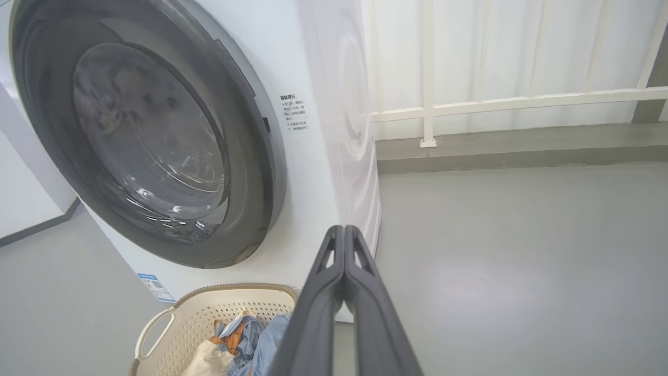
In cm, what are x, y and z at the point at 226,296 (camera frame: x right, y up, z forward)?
(-22.9, -23.2, 56.5)

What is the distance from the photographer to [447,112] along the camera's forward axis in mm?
1072

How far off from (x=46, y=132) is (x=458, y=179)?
44.19 inches

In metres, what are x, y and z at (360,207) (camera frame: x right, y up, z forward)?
(0.055, -0.041, 0.547)

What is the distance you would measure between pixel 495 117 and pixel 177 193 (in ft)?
4.033

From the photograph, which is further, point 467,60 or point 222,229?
point 467,60

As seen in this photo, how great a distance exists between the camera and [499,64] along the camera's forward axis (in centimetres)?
98.9

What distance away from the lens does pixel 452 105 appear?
105.7 cm

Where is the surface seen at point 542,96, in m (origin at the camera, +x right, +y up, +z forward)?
(0.788, 0.345, 0.985)

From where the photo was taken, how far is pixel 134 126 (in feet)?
1.533

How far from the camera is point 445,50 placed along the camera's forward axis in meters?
1.014

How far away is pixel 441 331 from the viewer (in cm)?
52.0

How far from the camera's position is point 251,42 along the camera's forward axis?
1.024 feet

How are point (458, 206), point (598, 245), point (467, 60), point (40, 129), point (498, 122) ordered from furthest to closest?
point (498, 122), point (467, 60), point (458, 206), point (598, 245), point (40, 129)

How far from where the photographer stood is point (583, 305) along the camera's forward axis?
0.504 metres

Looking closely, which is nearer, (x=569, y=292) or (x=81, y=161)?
(x=81, y=161)

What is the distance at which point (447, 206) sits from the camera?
877 mm

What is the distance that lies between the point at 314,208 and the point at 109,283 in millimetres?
852

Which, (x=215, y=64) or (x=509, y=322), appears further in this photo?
(x=509, y=322)

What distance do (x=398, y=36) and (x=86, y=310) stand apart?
1.375m

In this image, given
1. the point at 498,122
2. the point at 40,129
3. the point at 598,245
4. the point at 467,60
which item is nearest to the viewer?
the point at 40,129

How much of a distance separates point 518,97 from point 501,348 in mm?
932

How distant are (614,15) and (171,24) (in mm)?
1266
